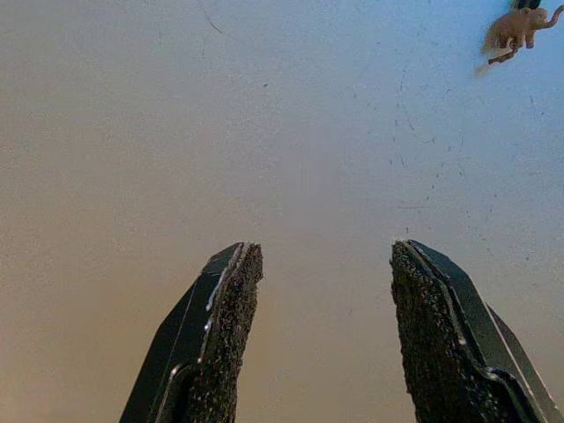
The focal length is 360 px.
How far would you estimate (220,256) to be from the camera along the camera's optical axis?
0.334ft

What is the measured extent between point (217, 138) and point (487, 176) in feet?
0.590

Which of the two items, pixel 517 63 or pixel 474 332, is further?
pixel 517 63

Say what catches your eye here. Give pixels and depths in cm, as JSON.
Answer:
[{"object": "small tan elephant charm", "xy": [521, 28], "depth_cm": 18.0}]

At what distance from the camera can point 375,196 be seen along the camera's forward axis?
24.6 cm

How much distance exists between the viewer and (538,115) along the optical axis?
21.8cm

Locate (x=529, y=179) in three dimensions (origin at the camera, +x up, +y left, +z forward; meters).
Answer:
(0.020, -0.161, 0.235)

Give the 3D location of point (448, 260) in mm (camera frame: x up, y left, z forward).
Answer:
(-13, -41, 91)

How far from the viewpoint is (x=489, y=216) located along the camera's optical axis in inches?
9.76

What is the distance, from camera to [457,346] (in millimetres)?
70

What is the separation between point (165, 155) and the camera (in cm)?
23.5

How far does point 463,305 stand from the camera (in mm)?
75

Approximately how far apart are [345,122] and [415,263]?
148 mm

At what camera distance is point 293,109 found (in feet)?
0.727

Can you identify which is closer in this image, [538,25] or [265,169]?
[538,25]

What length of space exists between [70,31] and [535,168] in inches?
11.69

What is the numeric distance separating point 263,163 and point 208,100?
52 mm

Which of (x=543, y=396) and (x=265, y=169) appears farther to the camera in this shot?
(x=265, y=169)
